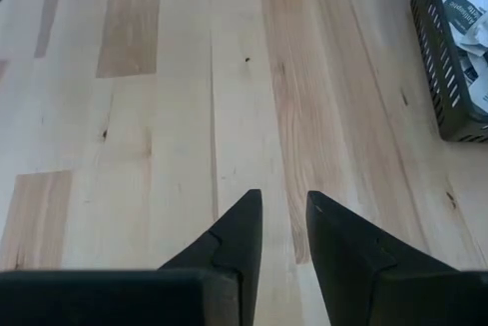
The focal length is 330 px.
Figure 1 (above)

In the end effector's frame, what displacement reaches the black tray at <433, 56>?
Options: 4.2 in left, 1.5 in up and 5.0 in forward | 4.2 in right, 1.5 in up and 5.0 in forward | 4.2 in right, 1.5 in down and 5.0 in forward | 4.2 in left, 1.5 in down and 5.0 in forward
4.2 in right, 1.5 in up and 5.0 in forward
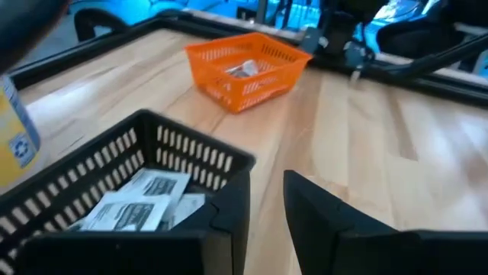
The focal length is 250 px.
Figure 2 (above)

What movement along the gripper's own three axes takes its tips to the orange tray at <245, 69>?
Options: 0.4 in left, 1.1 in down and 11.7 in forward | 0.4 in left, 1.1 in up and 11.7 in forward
0.4 in left, 1.1 in up and 11.7 in forward
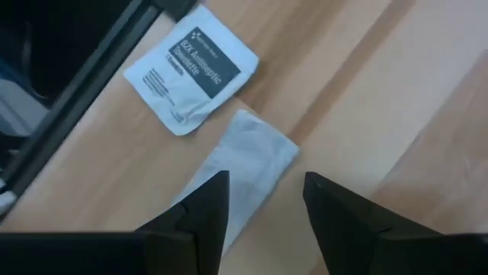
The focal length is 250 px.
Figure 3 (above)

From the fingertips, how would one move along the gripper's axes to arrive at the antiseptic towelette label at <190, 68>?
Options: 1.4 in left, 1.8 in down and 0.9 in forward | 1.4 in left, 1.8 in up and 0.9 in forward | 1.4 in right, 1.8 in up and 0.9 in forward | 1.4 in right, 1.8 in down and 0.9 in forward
1.4 in left, 1.8 in up and 0.9 in forward
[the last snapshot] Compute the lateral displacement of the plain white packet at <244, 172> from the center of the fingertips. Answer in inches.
0.4 in left
